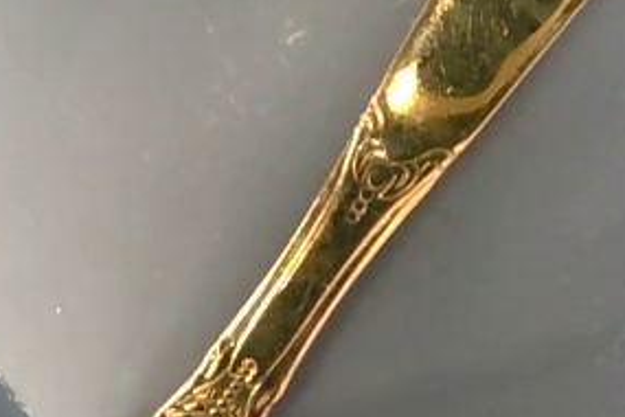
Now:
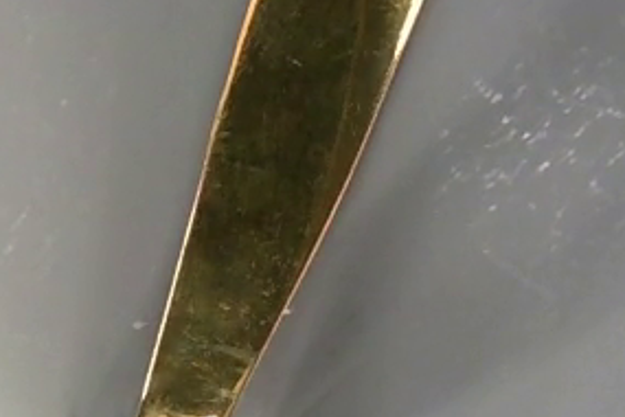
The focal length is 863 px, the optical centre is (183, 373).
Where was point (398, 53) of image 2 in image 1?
out of view
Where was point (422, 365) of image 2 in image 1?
out of view
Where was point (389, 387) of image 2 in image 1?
out of view
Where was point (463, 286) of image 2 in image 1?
out of view
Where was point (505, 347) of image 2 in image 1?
out of view
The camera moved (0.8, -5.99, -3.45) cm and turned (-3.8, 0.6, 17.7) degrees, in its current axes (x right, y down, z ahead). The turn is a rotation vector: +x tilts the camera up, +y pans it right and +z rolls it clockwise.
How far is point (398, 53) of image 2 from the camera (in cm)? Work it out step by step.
Match in image 1: out of view, so can't triangulate
Depth ≈ 10.5 cm
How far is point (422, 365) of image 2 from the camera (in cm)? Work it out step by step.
Match in image 1: out of view, so can't triangulate
Depth ≈ 13.1 cm
